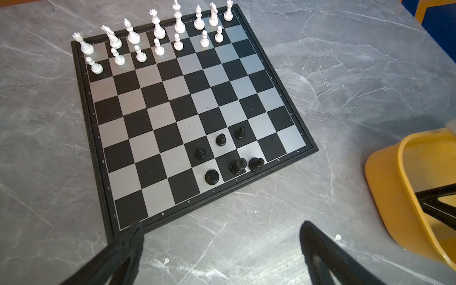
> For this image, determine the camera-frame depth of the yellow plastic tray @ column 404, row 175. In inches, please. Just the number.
8.1
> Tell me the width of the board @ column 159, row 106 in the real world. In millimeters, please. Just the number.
316
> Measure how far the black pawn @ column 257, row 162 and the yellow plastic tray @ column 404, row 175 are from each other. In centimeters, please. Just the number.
18.9
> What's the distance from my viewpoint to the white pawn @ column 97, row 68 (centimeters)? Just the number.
25.5
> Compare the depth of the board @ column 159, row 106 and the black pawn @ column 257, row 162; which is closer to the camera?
black pawn
